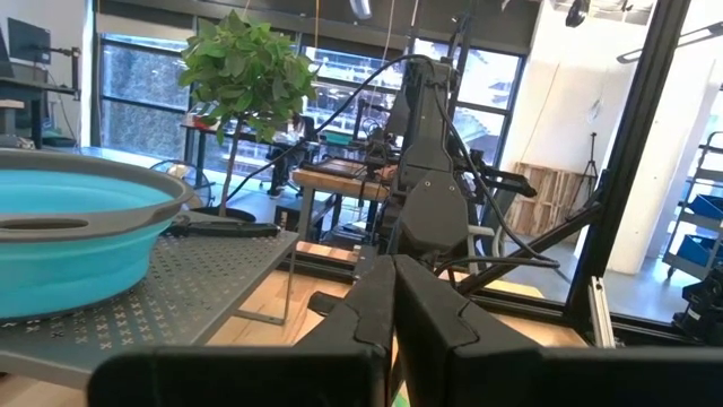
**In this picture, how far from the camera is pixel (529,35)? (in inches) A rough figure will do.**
I'd estimate 164 in.

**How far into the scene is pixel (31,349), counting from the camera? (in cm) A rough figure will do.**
21 cm or so.

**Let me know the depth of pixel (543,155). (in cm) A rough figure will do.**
I'd estimate 437 cm.

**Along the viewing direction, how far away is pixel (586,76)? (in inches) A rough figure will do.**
About 162 in.

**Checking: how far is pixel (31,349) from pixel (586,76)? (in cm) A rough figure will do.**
It comes to 501 cm.

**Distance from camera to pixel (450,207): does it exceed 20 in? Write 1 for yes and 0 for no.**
0

